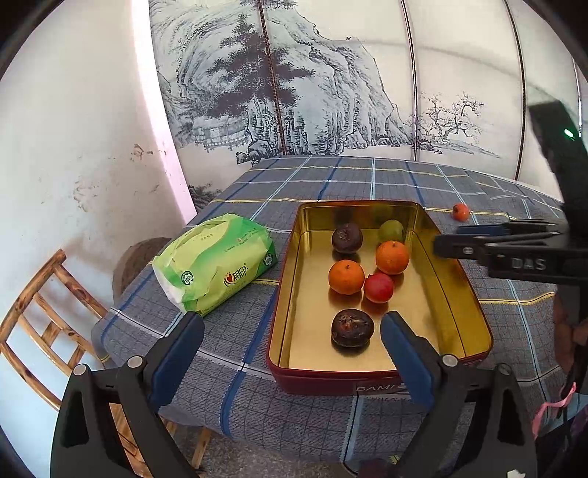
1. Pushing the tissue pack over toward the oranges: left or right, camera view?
Right.
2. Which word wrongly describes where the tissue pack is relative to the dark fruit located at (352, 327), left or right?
Right.
